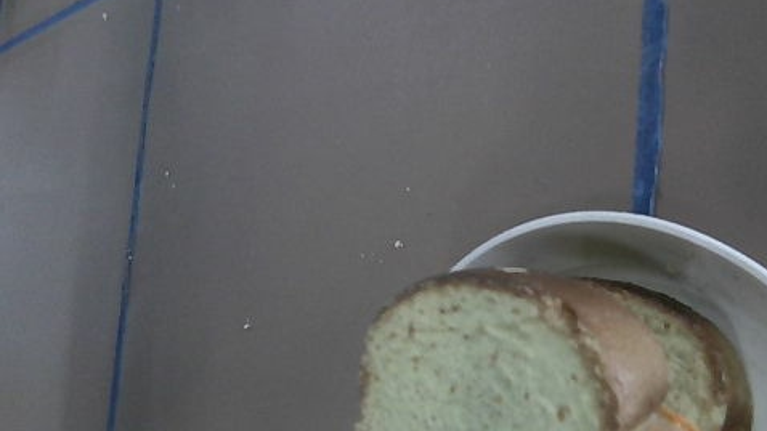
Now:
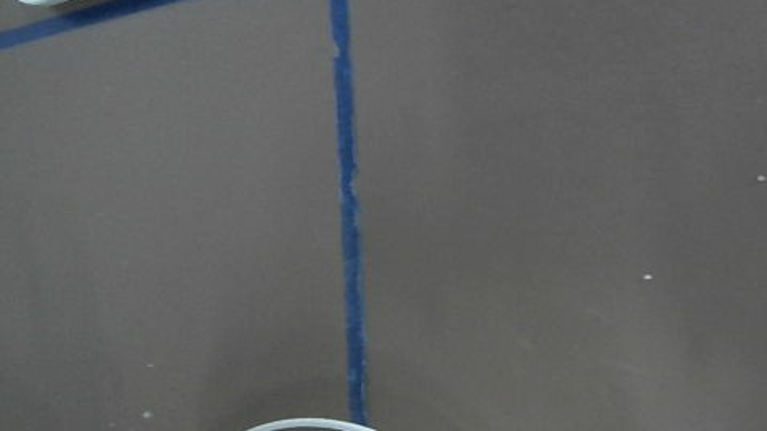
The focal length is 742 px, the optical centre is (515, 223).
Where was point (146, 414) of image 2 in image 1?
[398, 244]
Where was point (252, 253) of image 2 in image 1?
[532, 54]
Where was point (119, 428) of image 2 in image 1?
[368, 260]
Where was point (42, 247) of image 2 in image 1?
[319, 76]
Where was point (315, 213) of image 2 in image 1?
out of view
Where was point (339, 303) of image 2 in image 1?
[631, 100]
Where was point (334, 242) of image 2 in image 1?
[633, 27]
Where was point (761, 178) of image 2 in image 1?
out of view
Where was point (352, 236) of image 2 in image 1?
[656, 15]
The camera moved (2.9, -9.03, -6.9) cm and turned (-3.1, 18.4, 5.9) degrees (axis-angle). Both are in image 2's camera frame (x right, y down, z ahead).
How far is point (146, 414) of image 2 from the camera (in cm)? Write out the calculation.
Same point in image 1: (398, 244)
Lens distortion: small
Corrected for the turn = (398, 244) rotated by (3.1, -18.4, -5.9) degrees = (133, 230)
Disparity in y = 230 - 414 = -184 px
Pixels from centre = 230 - 223 = 7 px
Depth = (focal length · move down - pixels from centre · move ahead) / disparity = (742 · (-9.03) - 7 · (-6.9)) / (-184) = (-6700.26 - (-48.3)) / (-184) = -6651.96 / (-184) = 36.2 cm
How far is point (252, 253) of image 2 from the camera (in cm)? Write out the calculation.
Same point in image 1: (532, 54)
Lens distortion: small
Corrected for the turn = (532, 54) rotated by (3.1, -18.4, -5.9) degrees = (264, 13)
Disparity in y = 13 - 253 = -240 px
Pixels from centre = 13 - 223 = -210 px
Depth = (focal length · move down - pixels from centre · move ahead) / disparity = (742 · (-9.03) - (-210) · (-6.9)) / (-240) = (-6700.26 - 1449) / (-240) = -8149.26 / (-240) = 34.0 cm
